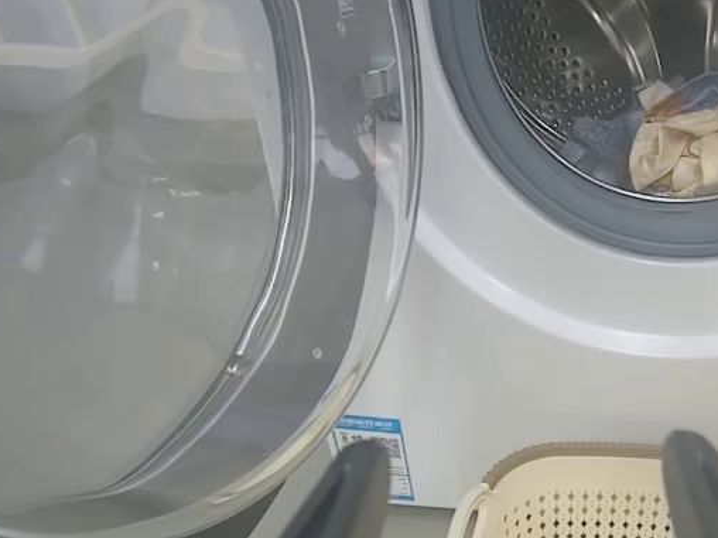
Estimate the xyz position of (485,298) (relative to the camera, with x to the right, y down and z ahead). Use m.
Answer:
(0.090, 0.022, 0.498)

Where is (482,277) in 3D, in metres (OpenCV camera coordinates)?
(0.089, 0.006, 0.501)

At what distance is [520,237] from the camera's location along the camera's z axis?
48.2 centimetres

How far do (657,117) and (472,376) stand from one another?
0.257 metres

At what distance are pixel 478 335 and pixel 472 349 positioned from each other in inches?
0.60

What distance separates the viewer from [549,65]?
0.694m

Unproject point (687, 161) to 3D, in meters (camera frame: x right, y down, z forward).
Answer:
(0.252, -0.086, 0.506)

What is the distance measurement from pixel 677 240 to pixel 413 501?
13.89 inches

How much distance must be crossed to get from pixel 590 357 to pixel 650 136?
18.5 centimetres

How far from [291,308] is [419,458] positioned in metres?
0.309

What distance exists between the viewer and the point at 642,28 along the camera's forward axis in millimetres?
691

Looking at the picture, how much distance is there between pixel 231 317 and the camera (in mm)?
348

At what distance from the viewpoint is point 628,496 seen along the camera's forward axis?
51.9 centimetres

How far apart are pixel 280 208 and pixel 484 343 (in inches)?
8.71

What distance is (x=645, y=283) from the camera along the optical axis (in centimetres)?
46.8

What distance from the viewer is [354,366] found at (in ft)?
0.987

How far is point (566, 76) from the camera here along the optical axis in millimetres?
694

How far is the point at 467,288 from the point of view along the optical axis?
0.498 metres
